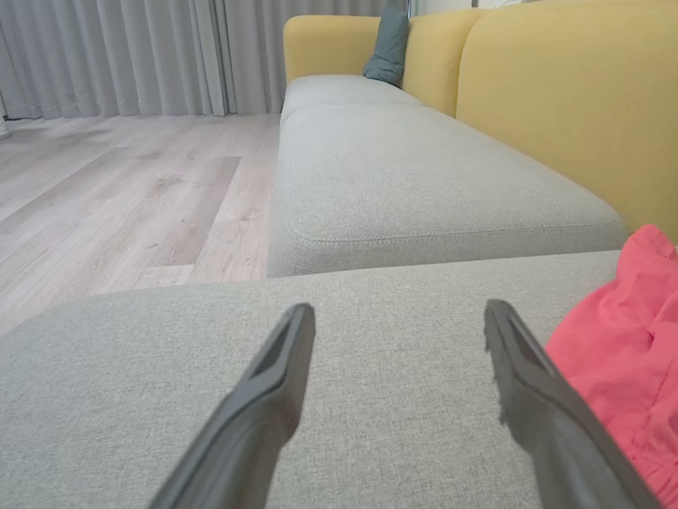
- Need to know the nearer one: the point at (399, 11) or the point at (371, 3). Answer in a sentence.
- Between the point at (399, 11) and the point at (371, 3), the one closer to the camera is the point at (399, 11).
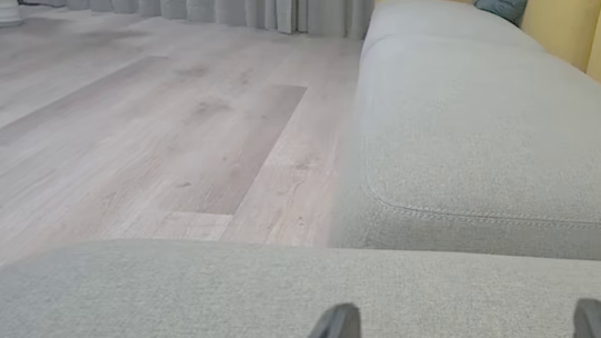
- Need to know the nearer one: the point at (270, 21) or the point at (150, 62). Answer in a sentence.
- Between the point at (270, 21) and the point at (150, 62), the one closer to the camera is the point at (150, 62).
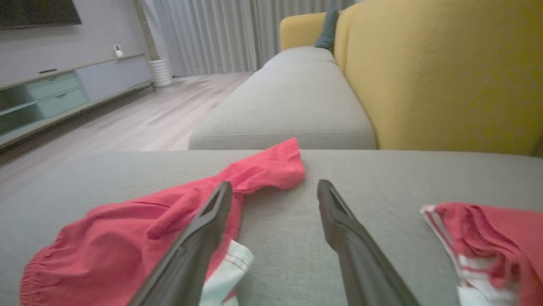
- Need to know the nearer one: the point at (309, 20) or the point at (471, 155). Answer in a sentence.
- Between the point at (309, 20) and the point at (471, 155), the one closer to the camera is the point at (471, 155).
